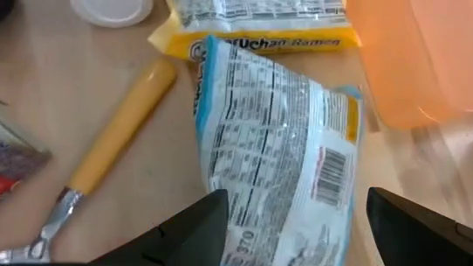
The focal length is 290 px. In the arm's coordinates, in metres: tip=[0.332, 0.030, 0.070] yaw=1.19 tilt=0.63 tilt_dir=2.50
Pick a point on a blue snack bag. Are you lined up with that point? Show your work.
Blue snack bag: at (277, 125)
Spot straight below the gripper: (285, 210)
Error right in the picture ≈ -0.005 m
Error up in the picture ≈ 0.042 m
Picture right, in the arm's axes = (cos(yaw), sin(yaw)) = (cos(1.19), sin(1.19)) = (0.372, 0.928)
Picture up, in the arm's axes = (-sin(yaw), cos(yaw)) = (-0.928, 0.372)
Move = error right × picture right + error up × picture up = -0.005 × (0.372, 0.928) + 0.042 × (-0.928, 0.372) = (-0.041, 0.011) m
Goal = tip + move = (0.332, 0.030) + (-0.041, 0.011) = (0.291, 0.041) m
Distance to move = √((-0.041)² + 0.011²) = 0.042 m
Lined up (within 0.02 m)? 0.042 ≥ 0.02, so no
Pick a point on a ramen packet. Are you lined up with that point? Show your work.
Ramen packet: at (264, 25)
Spot straight below the gripper: (285, 210)
Error right in the picture ≈ -0.011 m
Error up in the picture ≈ 0.113 m
Picture right, in the arm's axes = (cos(yaw), sin(yaw)) = (cos(1.19), sin(1.19)) = (0.372, 0.928)
Picture up, in the arm's axes = (-sin(yaw), cos(yaw)) = (-0.928, 0.372)
Move = error right × picture right + error up × picture up = -0.011 × (0.372, 0.928) + 0.113 × (-0.928, 0.372) = (-0.109, 0.032) m
Goal = tip + move = (0.332, 0.030) + (-0.109, 0.032) = (0.223, 0.062) m
Distance to move = √((-0.109)² + 0.032²) = 0.114 m
Lined up (within 0.02 m)? 0.114 ≥ 0.02, so no
